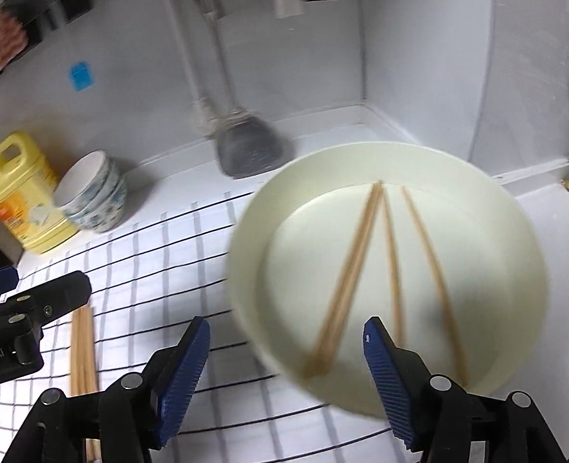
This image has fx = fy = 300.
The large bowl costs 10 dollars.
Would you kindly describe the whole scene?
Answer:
A large, pale bowl lies tipped toward the camera on a white surface marked with dark grid lines, with several thin brown sticks inside it. Behind it are a dark spatula-like utensil, a small stack of bowls and a yellow container, with a pale wall at the back. Black gripper parts are visible along the bottom and left edges.
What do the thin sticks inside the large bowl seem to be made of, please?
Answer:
They seem to be made of wood.
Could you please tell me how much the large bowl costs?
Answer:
10 dollars
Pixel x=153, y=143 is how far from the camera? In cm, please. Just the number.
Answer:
44.8
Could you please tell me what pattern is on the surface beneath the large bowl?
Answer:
It has a grid of dark lines on a white background.
